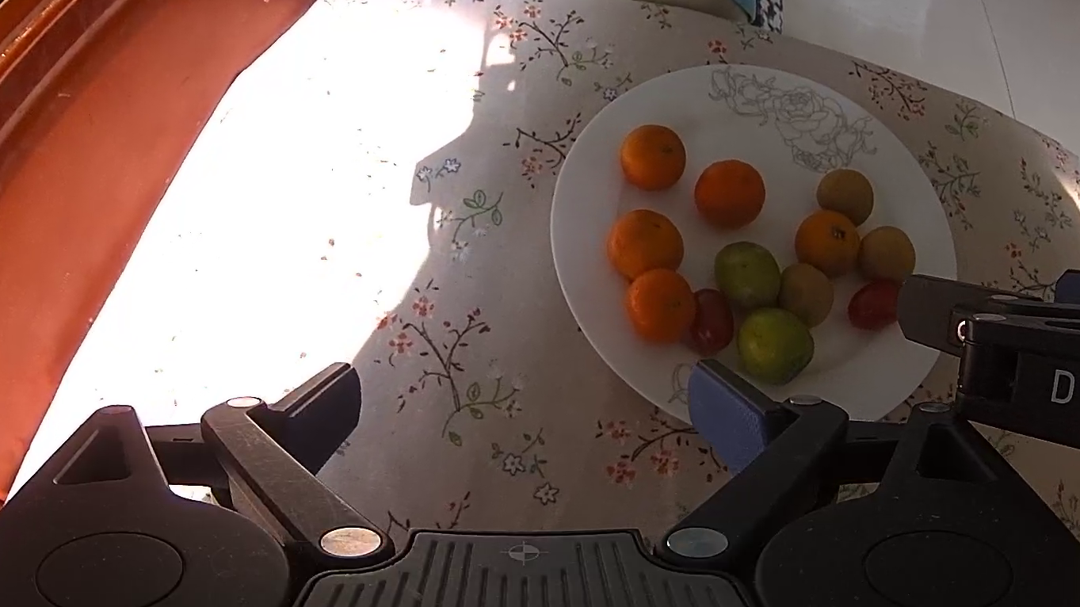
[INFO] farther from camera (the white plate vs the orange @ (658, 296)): white plate
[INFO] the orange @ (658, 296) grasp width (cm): 2.7
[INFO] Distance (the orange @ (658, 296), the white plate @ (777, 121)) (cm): 14.1
